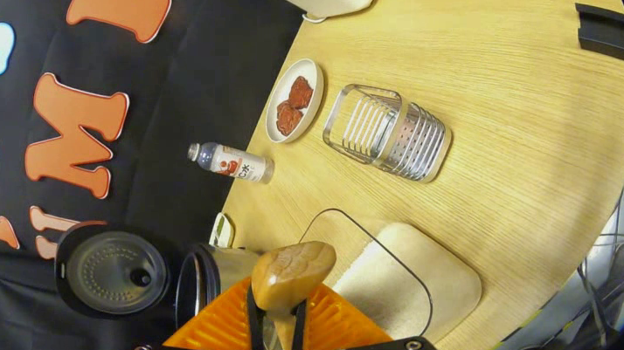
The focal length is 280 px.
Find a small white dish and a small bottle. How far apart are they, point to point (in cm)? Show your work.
Small white dish: pixel (303, 69), depth ≈ 63.2 cm
Small bottle: pixel (218, 158), depth ≈ 59.6 cm
Offset across the image ≈ 30.6 cm
Depth offset = 63.2 - 59.6 = 3.6 cm
Distance = sqrt(offset across the image^2 + depth offset^2) = sqrt(30.6^2 + 3.6^2) = 30.8 cm
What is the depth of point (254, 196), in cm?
71.4
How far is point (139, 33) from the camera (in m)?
0.642
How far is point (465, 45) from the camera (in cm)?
26.3
